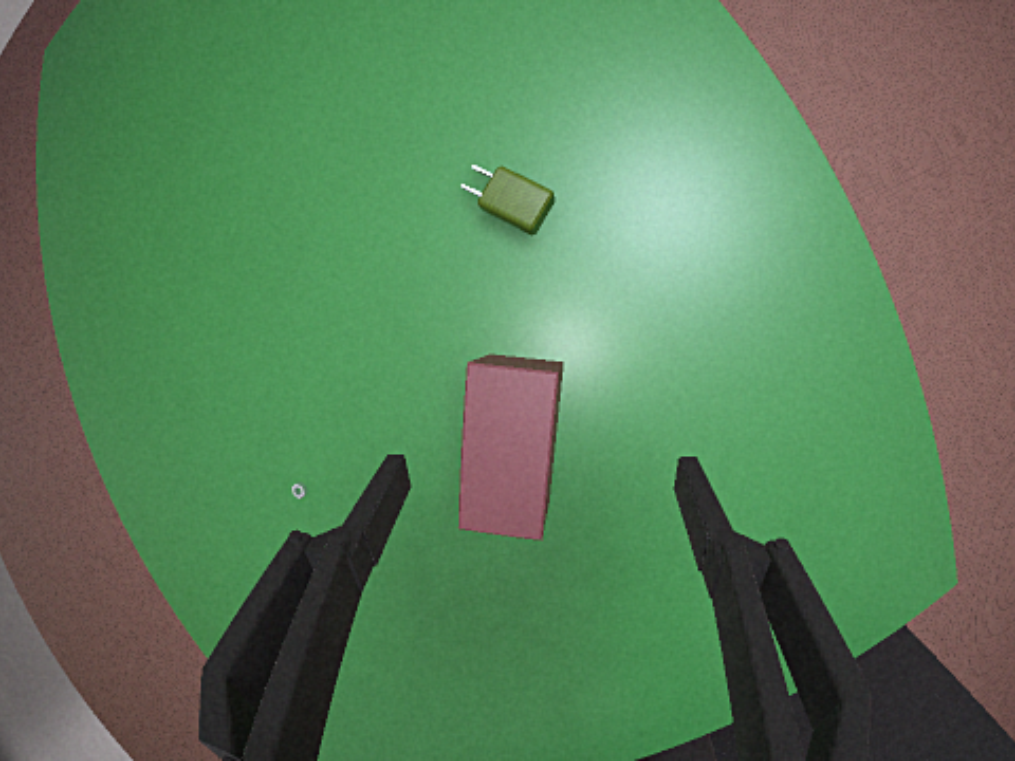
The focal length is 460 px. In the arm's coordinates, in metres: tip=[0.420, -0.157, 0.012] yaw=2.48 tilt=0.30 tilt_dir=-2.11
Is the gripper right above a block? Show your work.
Block: at (508, 444)
Where the gripper would land: (548, 445)
Error right in the image ≈ -0.019 m
Error up in the image ≈ -0.001 m
Image right, in the arm's axes = (cos(yaw), sin(yaw)) = (cos(2.48), sin(2.48)) = (-0.789, 0.614)
Image up, in the arm's axes = (-sin(yaw), cos(yaw)) = (-0.614, -0.789)
Move = error right × image right + error up × image up = -0.019 × (-0.789, 0.614) + (-0.001) × (-0.614, -0.789) = (0.016, -0.011) m
New position = tip + move = (0.420, -0.157) + (0.016, -0.011) = (0.436, -0.168) m
Length of the move = √(0.016² + (-0.011)²) = 0.019 m
Lined up (within 0.02 m)? 0.019 < 0.02, so yes
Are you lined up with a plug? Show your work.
Plug: at (514, 199)
Where the gripper would land: (548, 445)
Error right in the image ≈ -0.021 m
Error up in the image ≈ 0.123 m
Image right, in the arm's axes = (cos(yaw), sin(yaw)) = (cos(2.48), sin(2.48)) = (-0.789, 0.614)
Image up, in the arm's axes = (-sin(yaw), cos(yaw)) = (-0.614, -0.789)
Move = error right × image right + error up × image up = -0.021 × (-0.789, 0.614) + 0.123 × (-0.614, -0.789) = (-0.059, -0.110) m
New position = tip + move = (0.420, -0.157) + (-0.059, -0.110) = (0.361, -0.267) m
Length of the move = √((-0.059)² + (-0.110)²) = 0.125 m
Lined up (within 0.02 m)? 0.125 ≥ 0.02, so no
